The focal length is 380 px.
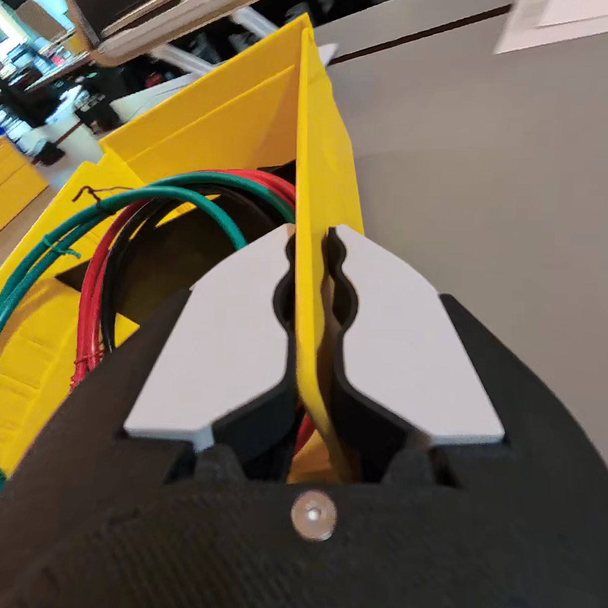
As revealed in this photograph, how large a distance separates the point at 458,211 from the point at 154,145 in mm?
262

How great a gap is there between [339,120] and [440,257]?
0.118m

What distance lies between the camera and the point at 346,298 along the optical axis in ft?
0.331

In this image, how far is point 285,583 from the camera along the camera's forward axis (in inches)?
1.96

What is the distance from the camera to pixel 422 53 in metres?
0.375

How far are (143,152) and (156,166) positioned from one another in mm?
16

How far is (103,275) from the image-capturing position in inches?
9.02

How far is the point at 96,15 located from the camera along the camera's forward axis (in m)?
0.425

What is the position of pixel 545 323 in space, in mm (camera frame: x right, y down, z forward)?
(112, 7, 175)

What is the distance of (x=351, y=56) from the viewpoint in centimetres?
45.5

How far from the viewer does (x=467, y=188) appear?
0.241 meters

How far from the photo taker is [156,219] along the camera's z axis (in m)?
0.230

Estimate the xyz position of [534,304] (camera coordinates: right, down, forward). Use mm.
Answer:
(112, -2, 182)

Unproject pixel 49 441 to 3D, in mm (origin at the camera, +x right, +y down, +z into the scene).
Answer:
(-41, 21, 68)

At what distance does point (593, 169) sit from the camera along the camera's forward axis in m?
0.206

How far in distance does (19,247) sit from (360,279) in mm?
235
